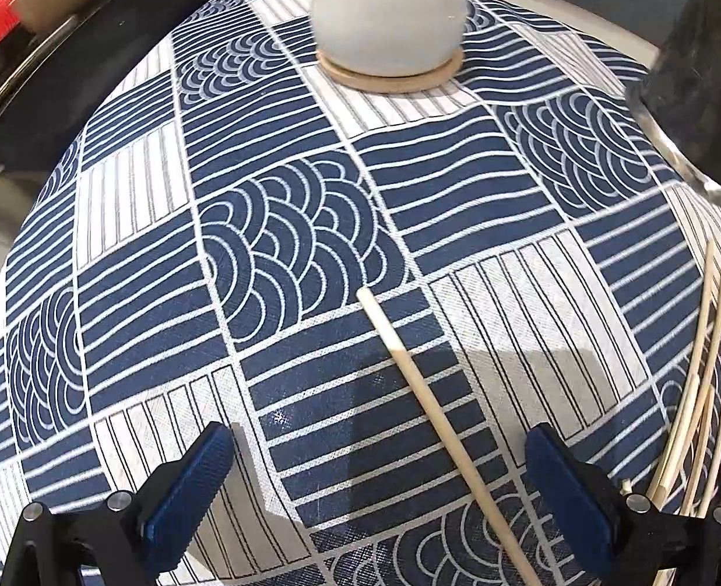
Depth check: which is nearer the camera, the tablecloth near (x=284, y=250) or the wooden-looking coaster near (x=395, y=83)? Format: JSON
Answer: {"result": "tablecloth"}
Camera-wise, the point at (x=235, y=355) or the point at (x=228, y=70), which is closer? Format: JSON
Answer: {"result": "point at (x=235, y=355)"}
Does the gap between the lens and the point at (x=598, y=186) exceed 0.07 m? Format: JSON
Answer: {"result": true}
